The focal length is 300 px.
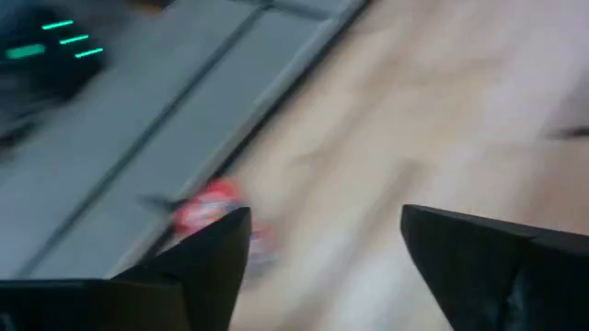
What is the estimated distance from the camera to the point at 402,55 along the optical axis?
468 millimetres

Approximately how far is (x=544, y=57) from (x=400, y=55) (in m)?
0.19

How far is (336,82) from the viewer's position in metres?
0.48

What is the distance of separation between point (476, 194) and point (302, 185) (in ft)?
0.69

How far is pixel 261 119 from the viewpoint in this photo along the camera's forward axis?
45.8 centimetres

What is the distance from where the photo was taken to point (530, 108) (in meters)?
0.37

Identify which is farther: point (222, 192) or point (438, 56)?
point (438, 56)

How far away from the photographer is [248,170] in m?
0.44

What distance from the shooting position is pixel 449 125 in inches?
15.34

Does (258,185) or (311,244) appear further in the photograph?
(258,185)

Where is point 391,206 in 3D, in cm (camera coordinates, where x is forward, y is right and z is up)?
(36.0, 11.4, -4.6)

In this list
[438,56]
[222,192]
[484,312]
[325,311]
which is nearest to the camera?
[484,312]

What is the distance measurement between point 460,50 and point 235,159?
1.226 feet

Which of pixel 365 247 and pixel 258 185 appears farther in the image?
pixel 258 185

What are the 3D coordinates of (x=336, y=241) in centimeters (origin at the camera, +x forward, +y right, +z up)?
(35.7, 4.7, -8.7)

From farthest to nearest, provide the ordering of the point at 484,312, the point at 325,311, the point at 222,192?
1. the point at 222,192
2. the point at 325,311
3. the point at 484,312

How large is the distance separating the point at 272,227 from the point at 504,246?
33.7cm

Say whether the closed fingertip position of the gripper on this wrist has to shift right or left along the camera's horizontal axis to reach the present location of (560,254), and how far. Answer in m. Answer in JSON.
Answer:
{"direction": "right", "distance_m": 0.041}

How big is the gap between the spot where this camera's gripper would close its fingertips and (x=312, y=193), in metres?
0.29

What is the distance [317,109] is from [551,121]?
297 mm

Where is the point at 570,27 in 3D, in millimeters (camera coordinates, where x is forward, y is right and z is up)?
(405, 375, 194)

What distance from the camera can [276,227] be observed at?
387mm

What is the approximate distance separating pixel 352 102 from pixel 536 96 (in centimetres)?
23.4

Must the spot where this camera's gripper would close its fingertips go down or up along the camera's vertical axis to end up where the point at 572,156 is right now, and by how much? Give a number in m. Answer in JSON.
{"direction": "up", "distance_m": 0.032}

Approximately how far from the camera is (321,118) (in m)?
0.46

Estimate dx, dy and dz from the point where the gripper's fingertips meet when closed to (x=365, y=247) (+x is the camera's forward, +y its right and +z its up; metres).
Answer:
(0.235, 0.070, -0.073)

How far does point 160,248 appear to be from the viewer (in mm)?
404
